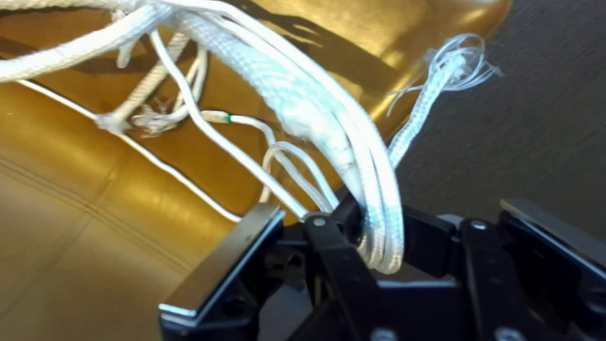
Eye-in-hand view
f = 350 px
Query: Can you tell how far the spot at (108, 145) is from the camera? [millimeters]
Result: 376 mm
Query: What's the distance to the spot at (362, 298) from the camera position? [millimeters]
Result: 85 mm
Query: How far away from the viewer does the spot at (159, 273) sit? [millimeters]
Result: 375 mm
